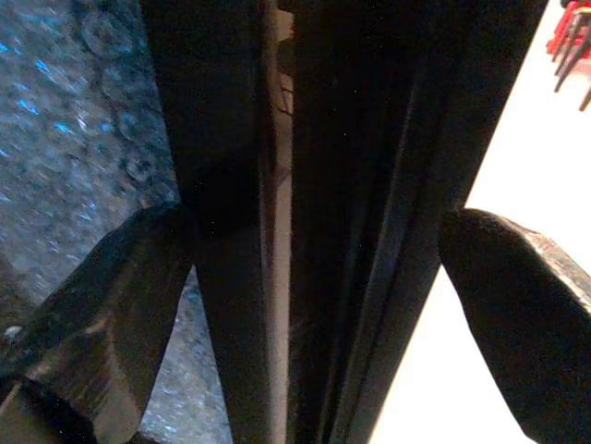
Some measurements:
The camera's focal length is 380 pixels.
[INFO] distance from camera to the surface at 196,162 (centimetres): 8.6
[INFO] distance from camera to the surface at 389,253 (centimetres): 12.3
[INFO] distance from camera to the surface at 79,284 (centimetres): 6.1
[INFO] distance from camera to the surface at 42,244 (centimetres): 11.4
[INFO] distance from camera to the surface at 117,236 (centimetres): 7.3
[INFO] distance from camera to the surface at 261,385 (centimetres): 14.9
[INFO] the surface at 261,385 ↔ the surface at 79,284 distance (centimetres): 10.6
[INFO] sensor-to-surface at 457,91 distance (centimetres): 8.7
